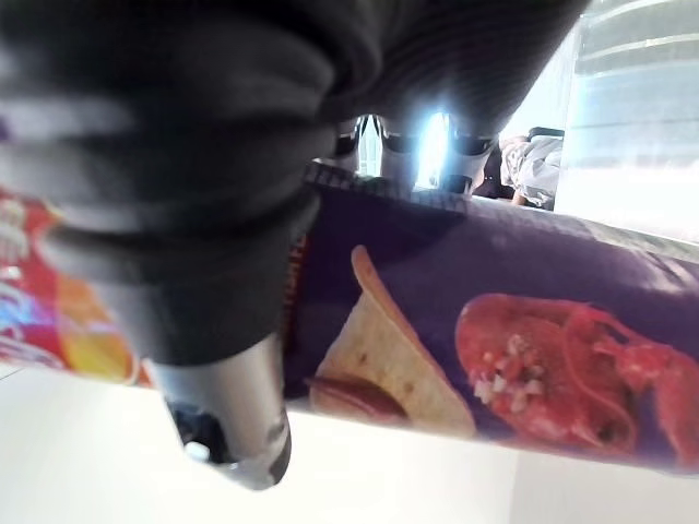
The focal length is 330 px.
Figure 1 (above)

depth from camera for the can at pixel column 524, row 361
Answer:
The can at pixel column 524, row 361 sits about 8.9 cm away.
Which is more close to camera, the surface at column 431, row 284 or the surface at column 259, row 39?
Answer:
The surface at column 259, row 39 is closest.
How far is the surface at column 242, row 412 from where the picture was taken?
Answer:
That's 6.9 cm.
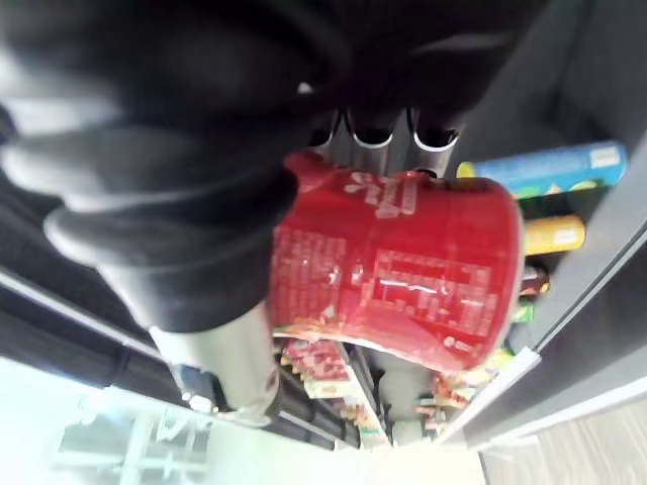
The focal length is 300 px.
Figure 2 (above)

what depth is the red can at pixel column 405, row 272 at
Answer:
8.6 cm or so.
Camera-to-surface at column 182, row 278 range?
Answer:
Around 6.3 cm.
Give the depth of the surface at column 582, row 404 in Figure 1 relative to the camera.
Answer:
9.0 cm, roughly.
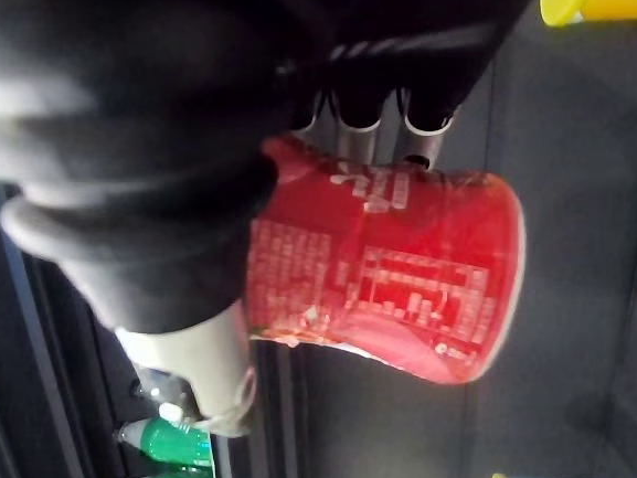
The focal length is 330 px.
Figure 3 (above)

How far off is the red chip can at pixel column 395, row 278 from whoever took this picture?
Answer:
Close to 9.0 cm.
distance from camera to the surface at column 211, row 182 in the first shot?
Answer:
It's roughly 4.6 cm from the lens.
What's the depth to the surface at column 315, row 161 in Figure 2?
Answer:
Roughly 10.5 cm from the viewpoint.
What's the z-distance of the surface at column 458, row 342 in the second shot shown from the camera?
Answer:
It's 8.8 cm away.
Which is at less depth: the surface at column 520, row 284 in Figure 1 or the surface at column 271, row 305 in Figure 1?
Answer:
Pretty sure it's the surface at column 271, row 305 in Figure 1.
